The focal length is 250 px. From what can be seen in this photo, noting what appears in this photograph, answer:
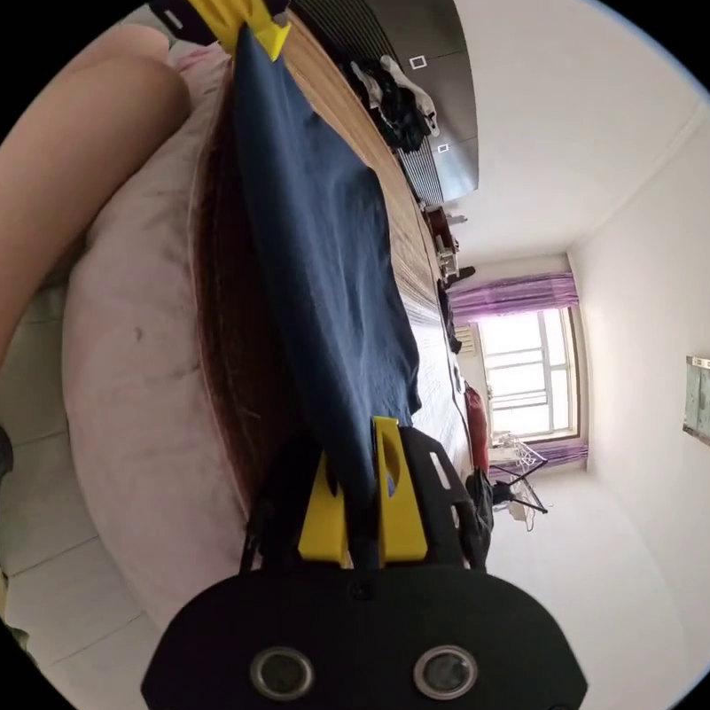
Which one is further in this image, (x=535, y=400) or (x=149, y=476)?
(x=535, y=400)

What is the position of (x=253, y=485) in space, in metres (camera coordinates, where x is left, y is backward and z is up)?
(0.063, -0.132, -0.077)

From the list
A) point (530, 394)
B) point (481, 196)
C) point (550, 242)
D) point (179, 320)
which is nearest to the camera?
point (179, 320)

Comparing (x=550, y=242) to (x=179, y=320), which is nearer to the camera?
(x=179, y=320)

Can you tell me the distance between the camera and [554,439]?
11.173 feet

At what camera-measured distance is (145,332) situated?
4.28 inches

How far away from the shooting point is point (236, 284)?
0.491 ft

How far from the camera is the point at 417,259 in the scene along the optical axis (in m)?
0.840

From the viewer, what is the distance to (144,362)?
0.107m

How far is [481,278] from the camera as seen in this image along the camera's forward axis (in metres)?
3.894

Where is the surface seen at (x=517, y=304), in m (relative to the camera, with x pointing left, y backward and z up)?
(-2.675, -3.634, 0.920)

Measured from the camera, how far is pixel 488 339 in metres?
4.057

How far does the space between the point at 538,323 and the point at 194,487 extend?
4.926 metres

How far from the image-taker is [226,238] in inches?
5.70

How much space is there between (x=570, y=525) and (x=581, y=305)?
346.5 cm

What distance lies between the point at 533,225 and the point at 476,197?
1.185m

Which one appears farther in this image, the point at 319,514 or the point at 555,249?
the point at 555,249

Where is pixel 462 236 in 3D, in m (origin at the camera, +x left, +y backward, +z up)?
(-1.348, -2.895, 1.569)

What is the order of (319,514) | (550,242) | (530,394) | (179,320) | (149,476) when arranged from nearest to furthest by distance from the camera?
(319,514) → (149,476) → (179,320) → (550,242) → (530,394)

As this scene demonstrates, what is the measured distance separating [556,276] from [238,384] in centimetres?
491.4

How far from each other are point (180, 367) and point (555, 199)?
3.394 m

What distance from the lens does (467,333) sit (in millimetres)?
4092

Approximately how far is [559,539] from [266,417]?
156.96 inches
